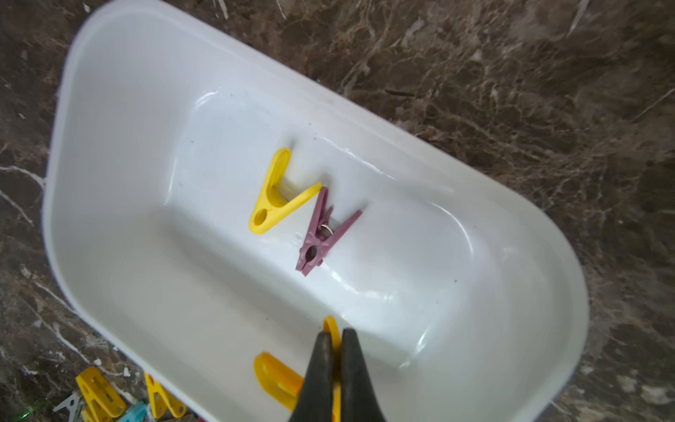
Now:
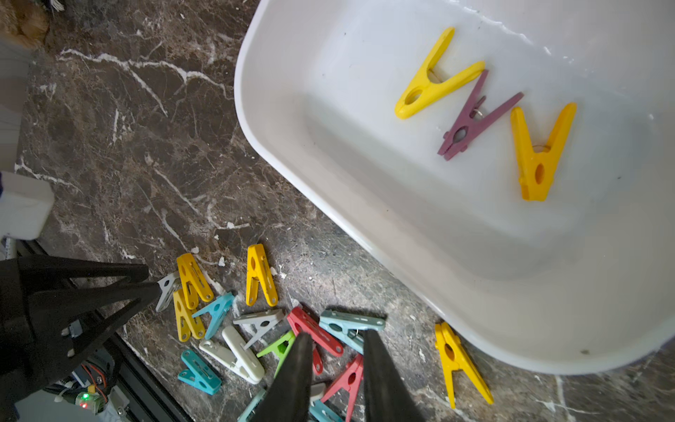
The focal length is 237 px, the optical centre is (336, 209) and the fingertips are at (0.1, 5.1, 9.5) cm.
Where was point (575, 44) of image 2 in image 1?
[390, 167]
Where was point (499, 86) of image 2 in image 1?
[342, 197]
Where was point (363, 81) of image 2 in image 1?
[219, 191]
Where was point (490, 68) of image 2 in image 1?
[330, 179]
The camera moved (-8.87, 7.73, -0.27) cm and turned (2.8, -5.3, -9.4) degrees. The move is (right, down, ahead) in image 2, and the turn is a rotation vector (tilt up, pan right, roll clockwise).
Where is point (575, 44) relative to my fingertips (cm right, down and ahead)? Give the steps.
Same point in image 1: (390, 167)
Lens distortion: small
Corrected for the turn = (390, 167) rotated by (-2.8, 5.3, 9.4) degrees = (418, 189)
Disparity in x = 418 - 575 = -157 px
Pixels from centre = 418 - 336 = 82 px
Depth = (focal length * move right - pixels from centre * move ahead) / disparity = (237 * (-8.87) - 82 * (-0.27)) / (-157) = (-2102.19 - (-22.14)) / (-157) = -2080.05 / (-157) = 13.2 cm
Right of the camera: about 13.4 cm
Down from the camera: about -8.6 cm
Offset = (right, down, depth) - fingertips = (13.4, -8.6, 13.2) - (0.1, 5.1, 9.5) = (13.3, -13.7, 3.7) cm
Between the fingers? no
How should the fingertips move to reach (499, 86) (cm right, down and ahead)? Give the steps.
Same point in image 1: (342, 197)
Lens distortion: small
Corrected for the turn = (342, 197) rotated by (-2.8, 5.3, 9.4) degrees = (365, 211)
Disparity in x = 365 - 499 = -134 px
Pixels from centre = 365 - 336 = 29 px
Depth = (focal length * move right - pixels from centre * move ahead) / disparity = (237 * (-8.87) - 29 * (-0.27)) / (-134) = (-2102.19 - (-7.83)) / (-134) = -2094.36 / (-134) = 15.6 cm
Right of the camera: about 10.8 cm
Down from the camera: about -7.6 cm
Offset = (right, down, depth) - fingertips = (10.8, -7.6, 15.6) - (0.1, 5.1, 9.5) = (10.7, -12.7, 6.1) cm
Between the fingers? no
